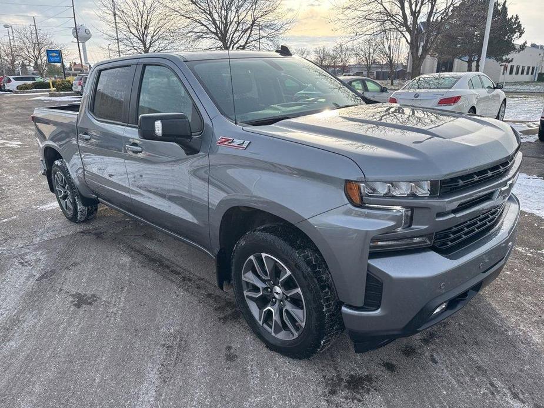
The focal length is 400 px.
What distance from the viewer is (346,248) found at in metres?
2.01

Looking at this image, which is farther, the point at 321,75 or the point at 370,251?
the point at 321,75

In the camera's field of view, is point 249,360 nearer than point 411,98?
Yes

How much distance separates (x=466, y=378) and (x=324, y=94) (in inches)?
92.5

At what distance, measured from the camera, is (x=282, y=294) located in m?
2.49

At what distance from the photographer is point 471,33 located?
25.2 meters

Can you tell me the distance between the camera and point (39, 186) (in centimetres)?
692

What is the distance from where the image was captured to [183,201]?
304cm

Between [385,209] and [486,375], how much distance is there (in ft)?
4.25

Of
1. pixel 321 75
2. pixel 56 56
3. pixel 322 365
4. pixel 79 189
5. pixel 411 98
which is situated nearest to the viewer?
pixel 322 365

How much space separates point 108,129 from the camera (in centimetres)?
379

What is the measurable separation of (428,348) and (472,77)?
933 cm

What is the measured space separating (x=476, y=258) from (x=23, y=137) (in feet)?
43.9

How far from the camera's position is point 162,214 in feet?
11.0

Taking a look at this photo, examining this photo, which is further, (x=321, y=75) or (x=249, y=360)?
(x=321, y=75)

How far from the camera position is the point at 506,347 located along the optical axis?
262cm

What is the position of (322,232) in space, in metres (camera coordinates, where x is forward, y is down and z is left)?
(2.08, 0.15, -0.26)

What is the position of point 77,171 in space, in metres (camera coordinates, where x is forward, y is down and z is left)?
(4.55, -0.37, 2.19)

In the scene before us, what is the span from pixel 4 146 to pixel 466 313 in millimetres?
11627

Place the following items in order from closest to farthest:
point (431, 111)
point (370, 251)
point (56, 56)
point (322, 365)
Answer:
point (370, 251) → point (322, 365) → point (431, 111) → point (56, 56)

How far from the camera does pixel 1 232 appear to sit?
4.93 m

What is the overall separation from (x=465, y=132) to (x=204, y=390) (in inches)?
86.1

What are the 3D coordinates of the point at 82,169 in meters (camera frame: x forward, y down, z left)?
(4.43, -0.38, 2.08)
